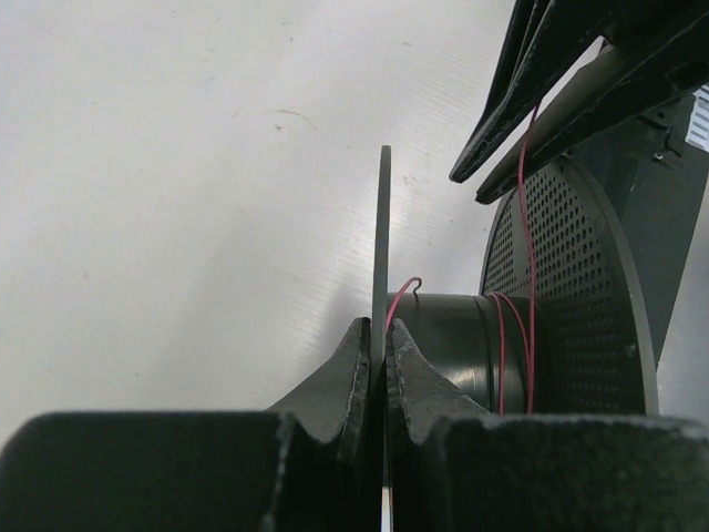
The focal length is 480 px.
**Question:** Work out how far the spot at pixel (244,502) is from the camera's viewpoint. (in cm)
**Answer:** Around 3.0 centimeters

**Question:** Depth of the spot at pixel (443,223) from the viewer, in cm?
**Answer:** Around 39.6 centimeters

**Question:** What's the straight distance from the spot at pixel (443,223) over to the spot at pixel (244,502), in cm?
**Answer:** Around 37.8 centimeters

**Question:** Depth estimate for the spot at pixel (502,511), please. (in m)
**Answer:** Around 0.029 meters

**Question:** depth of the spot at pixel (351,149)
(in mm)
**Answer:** Around 404 millimeters

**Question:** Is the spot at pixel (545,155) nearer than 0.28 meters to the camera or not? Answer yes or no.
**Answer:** Yes

